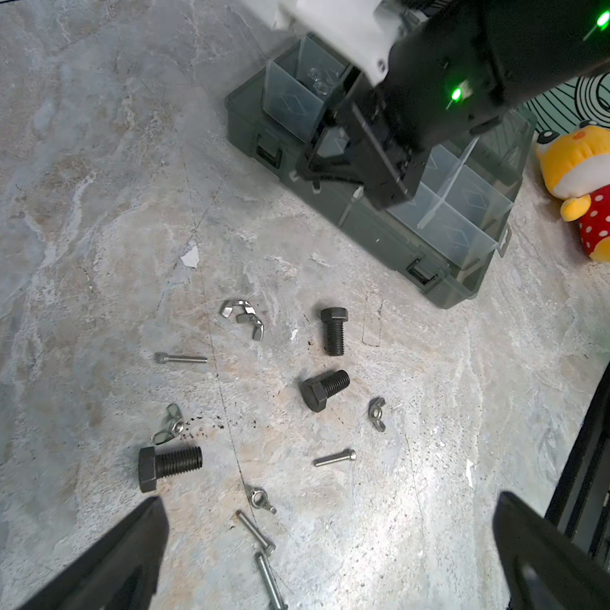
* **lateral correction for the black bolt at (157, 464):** Left
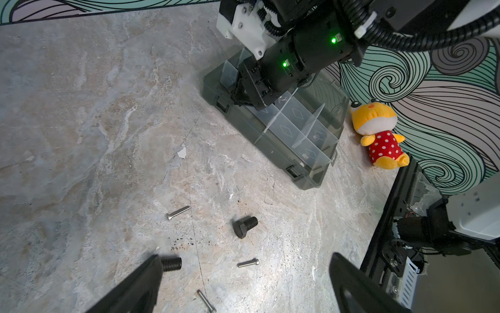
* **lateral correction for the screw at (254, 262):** Right
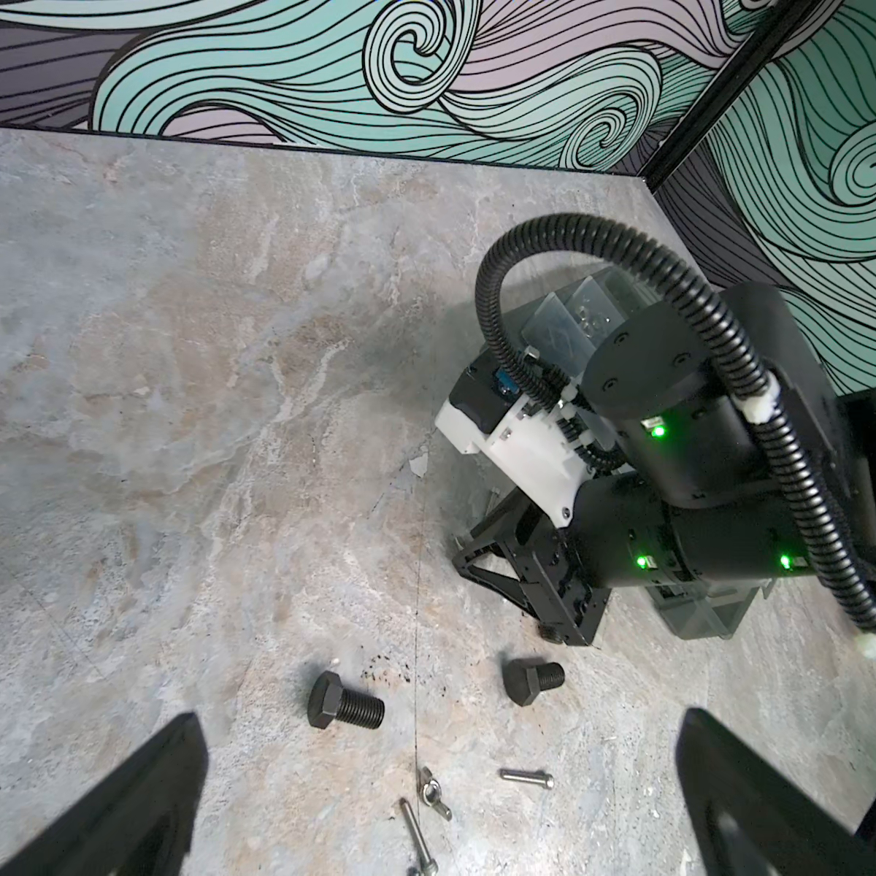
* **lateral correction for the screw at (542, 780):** Right
